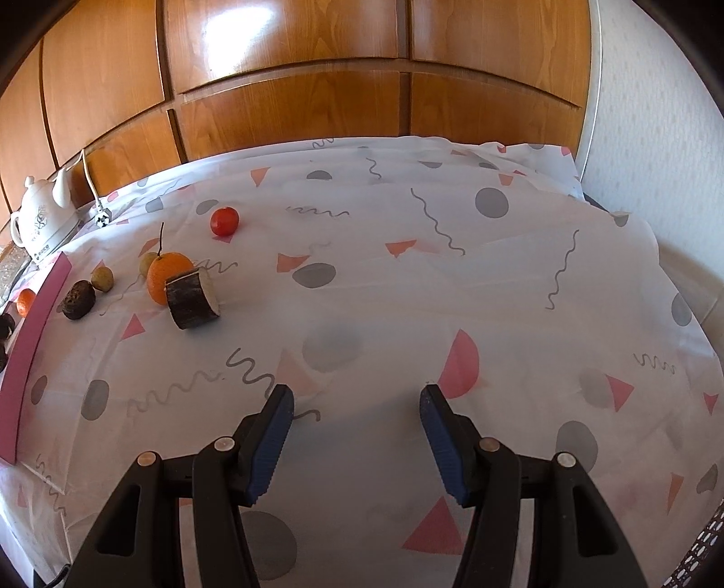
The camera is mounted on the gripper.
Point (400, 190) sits 0.237 m from the camera.
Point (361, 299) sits 0.172 m from the camera.
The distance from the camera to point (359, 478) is 0.100 m.
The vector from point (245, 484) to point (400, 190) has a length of 0.249 m.
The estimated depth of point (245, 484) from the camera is 0.060 m.
